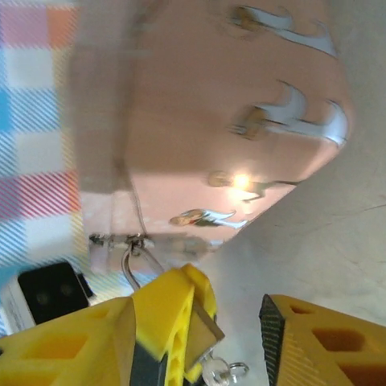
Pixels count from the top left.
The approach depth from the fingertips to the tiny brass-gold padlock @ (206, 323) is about 4.4 cm.
